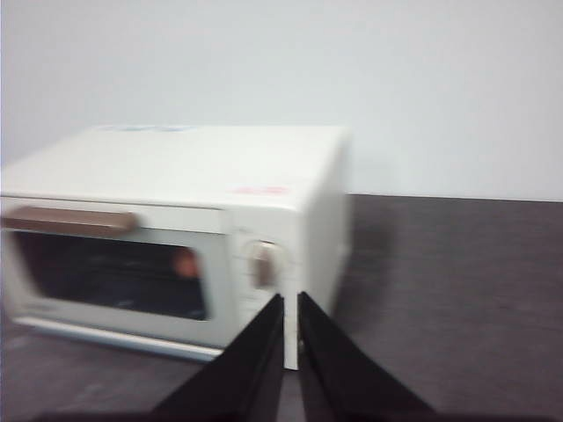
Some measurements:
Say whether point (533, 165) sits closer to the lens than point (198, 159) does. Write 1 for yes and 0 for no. 0
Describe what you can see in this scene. A white, boxy object that looks like an oven stands on a dark surface in front of a pale wall. Its front has a brown handle, a dark window or opening with something reddish-brown in it, and a brownish knob on the right. Dark gripper fingers poke in at the bottom edge, and the image is rather blurry.
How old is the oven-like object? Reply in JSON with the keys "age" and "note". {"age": null, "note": "The photo can't show how old it is."}
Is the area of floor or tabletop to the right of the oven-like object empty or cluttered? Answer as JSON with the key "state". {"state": "empty"}
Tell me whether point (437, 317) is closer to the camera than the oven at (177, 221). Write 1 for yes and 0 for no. 0
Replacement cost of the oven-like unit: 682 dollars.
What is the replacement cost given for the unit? The replacement cost is 682 dollars.
